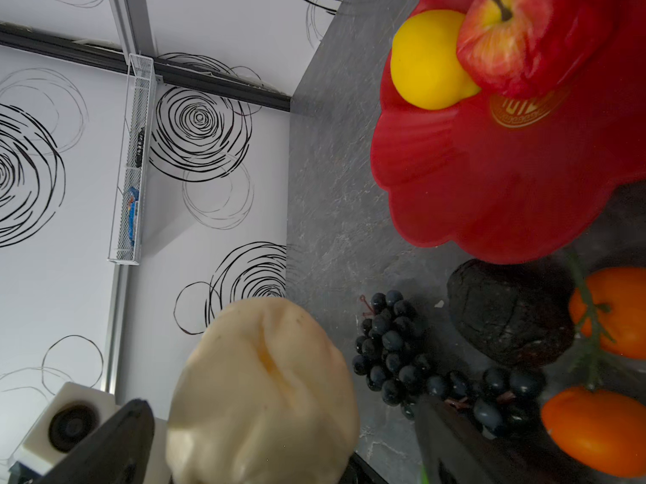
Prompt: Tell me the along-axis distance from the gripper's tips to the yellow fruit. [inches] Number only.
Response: 8.2

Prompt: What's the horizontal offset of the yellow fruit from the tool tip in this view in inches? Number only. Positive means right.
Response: 5.1

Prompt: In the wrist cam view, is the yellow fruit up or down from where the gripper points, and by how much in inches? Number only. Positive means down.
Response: -3.8

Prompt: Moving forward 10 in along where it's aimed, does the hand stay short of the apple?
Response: no

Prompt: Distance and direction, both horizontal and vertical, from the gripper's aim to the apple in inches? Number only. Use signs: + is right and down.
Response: 5.5, -4.5

